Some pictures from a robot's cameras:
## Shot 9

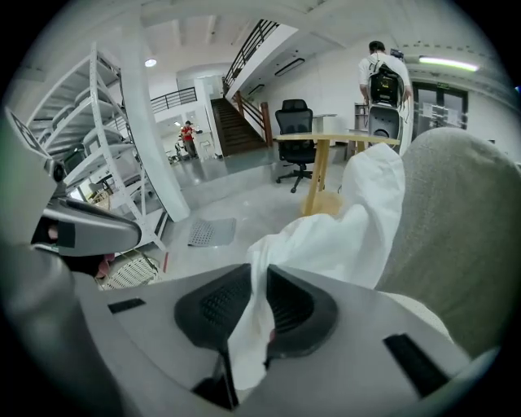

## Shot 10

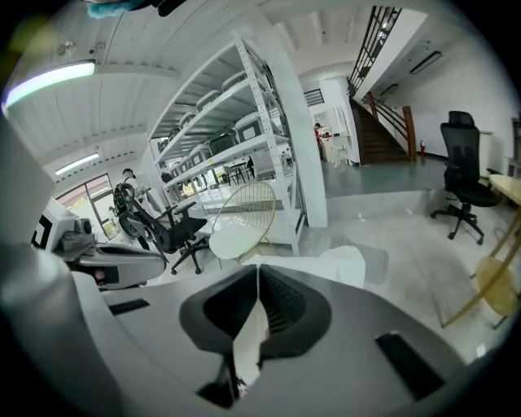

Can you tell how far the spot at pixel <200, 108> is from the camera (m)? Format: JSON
{"result_m": 0.94}

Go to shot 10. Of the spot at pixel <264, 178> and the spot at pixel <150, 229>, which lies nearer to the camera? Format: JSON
{"result": "spot at pixel <150, 229>"}

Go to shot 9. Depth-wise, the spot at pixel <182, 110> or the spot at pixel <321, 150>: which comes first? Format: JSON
{"result": "spot at pixel <321, 150>"}

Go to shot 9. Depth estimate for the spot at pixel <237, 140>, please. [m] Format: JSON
{"result_m": 3.49}

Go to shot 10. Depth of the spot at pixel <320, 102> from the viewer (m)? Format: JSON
{"result_m": 4.81}

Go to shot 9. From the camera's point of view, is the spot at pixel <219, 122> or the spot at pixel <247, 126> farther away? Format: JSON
{"result": "spot at pixel <247, 126>"}

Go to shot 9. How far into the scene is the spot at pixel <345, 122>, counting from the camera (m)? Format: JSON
{"result_m": 2.18}

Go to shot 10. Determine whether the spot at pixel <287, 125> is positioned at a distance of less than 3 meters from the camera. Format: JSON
{"result": true}

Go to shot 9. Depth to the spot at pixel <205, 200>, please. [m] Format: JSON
{"result_m": 1.57}

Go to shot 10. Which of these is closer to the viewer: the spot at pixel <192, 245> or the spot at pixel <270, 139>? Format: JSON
{"result": "spot at pixel <270, 139>"}

